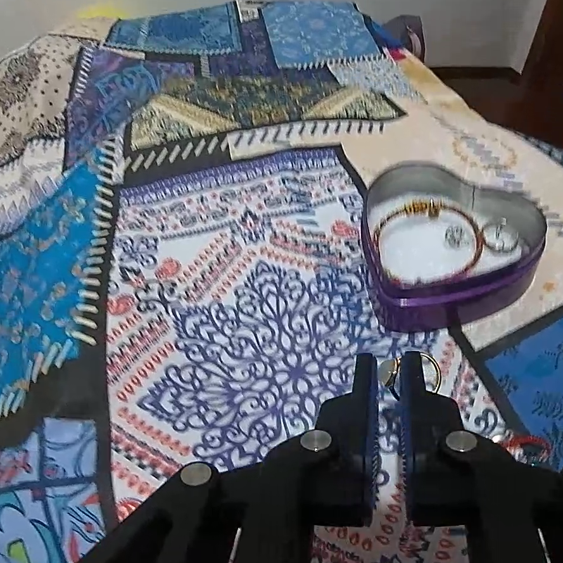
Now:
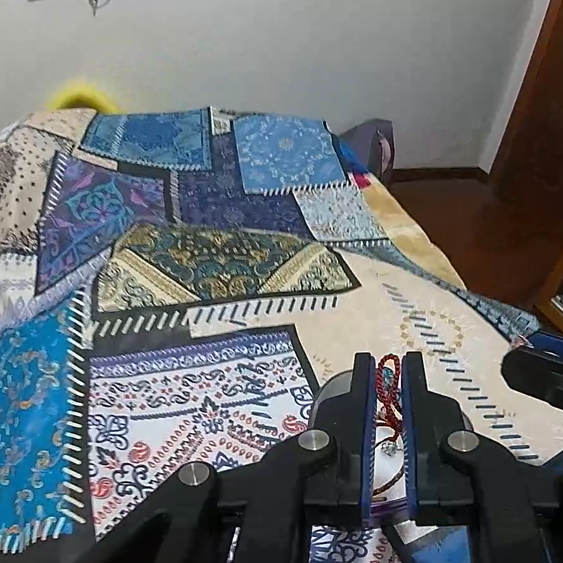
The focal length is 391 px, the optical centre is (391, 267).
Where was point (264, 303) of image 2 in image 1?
[308, 126]
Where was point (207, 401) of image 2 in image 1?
[247, 213]
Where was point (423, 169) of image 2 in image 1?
[454, 67]
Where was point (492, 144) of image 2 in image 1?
[523, 43]
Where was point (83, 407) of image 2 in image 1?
[109, 235]
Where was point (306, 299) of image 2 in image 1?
[352, 124]
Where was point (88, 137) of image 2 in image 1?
[113, 36]
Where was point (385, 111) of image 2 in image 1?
[411, 10]
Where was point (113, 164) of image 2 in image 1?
[141, 55]
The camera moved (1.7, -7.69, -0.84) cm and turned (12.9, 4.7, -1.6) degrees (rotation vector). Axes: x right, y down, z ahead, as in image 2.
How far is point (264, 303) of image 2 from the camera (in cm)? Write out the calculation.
Match in image 1: (308, 126)
Lens distortion: too large to triangulate
Depth by eye: about 31.0 cm
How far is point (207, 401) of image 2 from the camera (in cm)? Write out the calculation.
Match in image 1: (247, 213)
Lens distortion: too large to triangulate
Depth by eye: about 23.5 cm
